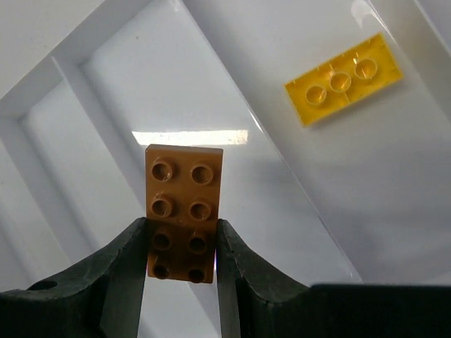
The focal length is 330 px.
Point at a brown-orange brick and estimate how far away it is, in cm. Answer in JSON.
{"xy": [183, 185], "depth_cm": 13.3}
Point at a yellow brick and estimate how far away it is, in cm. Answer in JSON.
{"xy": [344, 77], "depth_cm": 20.0}
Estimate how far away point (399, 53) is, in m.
0.20
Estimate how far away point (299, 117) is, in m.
0.21
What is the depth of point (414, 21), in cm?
18.5
